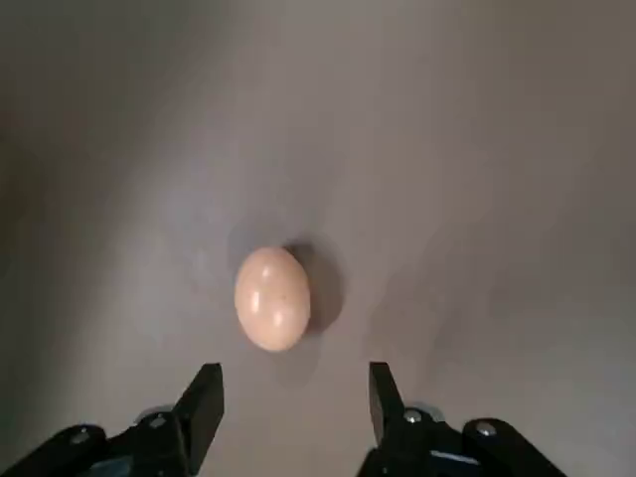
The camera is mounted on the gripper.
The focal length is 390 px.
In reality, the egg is 4.2 cm wide.
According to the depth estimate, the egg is 20.8 cm from the camera.
